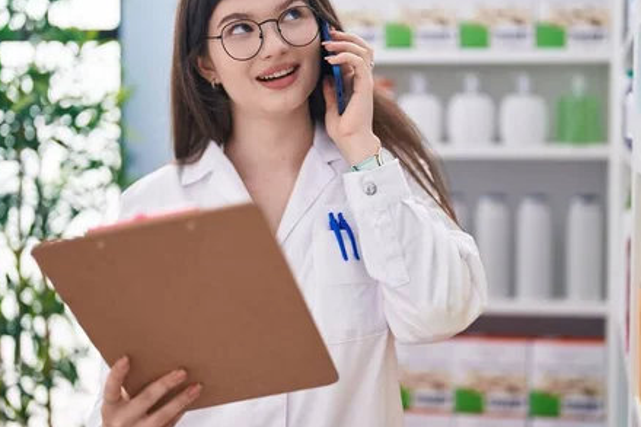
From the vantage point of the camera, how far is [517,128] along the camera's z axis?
3195mm

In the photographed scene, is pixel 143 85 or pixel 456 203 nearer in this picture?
pixel 456 203

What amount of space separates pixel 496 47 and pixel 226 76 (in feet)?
5.46

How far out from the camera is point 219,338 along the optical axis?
1.26 m

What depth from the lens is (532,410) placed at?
318 cm

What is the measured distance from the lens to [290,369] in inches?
51.5

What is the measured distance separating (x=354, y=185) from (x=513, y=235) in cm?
186

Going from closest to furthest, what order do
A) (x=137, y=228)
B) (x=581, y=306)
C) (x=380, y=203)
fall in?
(x=137, y=228) → (x=380, y=203) → (x=581, y=306)

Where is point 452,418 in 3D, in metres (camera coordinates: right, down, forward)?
(0.43, 0.68, 3.22)

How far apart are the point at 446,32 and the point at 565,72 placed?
1.74 ft

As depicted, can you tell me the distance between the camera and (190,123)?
1.88m

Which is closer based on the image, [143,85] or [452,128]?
[452,128]

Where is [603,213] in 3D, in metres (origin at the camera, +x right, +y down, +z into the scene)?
(1.02, 0.00, 3.47)

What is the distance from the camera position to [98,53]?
3733mm

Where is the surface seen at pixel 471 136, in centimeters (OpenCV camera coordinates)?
(50, -26, 323)

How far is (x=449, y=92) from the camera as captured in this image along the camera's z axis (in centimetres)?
354

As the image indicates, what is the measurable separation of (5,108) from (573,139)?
6.07ft

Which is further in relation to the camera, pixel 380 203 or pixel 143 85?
pixel 143 85

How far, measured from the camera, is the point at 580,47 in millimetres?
3128

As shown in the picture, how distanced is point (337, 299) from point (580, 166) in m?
2.03

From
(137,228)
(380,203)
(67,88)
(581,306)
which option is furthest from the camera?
(67,88)

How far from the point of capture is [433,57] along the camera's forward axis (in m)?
3.19

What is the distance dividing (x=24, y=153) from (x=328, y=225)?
88.1 inches
